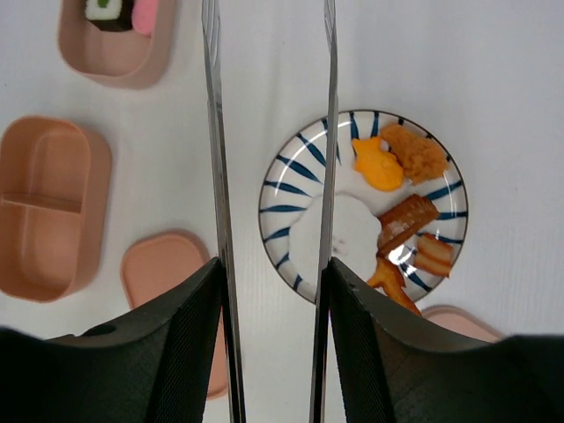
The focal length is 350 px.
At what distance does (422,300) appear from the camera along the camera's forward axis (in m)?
0.350

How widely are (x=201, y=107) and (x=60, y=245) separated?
0.223 meters

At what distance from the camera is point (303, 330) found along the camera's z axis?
0.364 m

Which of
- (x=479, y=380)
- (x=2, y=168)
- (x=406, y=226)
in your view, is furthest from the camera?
(x=2, y=168)

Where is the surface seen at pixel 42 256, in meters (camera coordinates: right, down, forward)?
(-0.273, 0.048, 0.390)

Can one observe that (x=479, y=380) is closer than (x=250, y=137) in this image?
Yes

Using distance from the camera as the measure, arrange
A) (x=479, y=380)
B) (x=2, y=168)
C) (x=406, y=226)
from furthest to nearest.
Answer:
(x=2, y=168), (x=406, y=226), (x=479, y=380)

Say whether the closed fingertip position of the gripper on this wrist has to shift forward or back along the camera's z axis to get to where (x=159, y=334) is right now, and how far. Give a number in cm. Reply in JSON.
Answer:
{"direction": "back", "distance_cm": 8.0}

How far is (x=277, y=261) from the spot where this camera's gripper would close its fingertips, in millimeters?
207

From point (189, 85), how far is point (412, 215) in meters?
0.269

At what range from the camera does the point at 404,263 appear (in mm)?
343

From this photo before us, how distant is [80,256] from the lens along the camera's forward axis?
1.144 ft

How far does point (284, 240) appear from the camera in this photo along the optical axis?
356 millimetres

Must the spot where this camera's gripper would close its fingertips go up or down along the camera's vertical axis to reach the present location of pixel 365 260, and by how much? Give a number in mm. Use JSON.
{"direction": "down", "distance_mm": 23}

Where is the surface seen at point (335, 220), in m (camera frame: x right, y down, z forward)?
(0.052, 0.006, 0.338)

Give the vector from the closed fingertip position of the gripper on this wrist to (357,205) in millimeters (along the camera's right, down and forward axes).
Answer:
(77, -29, 189)

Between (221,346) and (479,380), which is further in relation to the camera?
(221,346)

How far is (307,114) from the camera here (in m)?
0.359

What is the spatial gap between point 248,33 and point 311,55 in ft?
0.233

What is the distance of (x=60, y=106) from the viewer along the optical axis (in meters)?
0.388

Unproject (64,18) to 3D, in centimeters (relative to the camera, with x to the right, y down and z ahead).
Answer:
(-21.8, -19.6, 34.3)

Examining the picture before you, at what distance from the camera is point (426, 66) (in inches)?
13.58

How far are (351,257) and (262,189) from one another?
0.110m

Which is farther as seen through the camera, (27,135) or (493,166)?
(27,135)

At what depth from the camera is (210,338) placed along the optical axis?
0.113 meters

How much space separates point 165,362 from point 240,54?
35.8cm

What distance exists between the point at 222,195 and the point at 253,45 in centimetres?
16.2
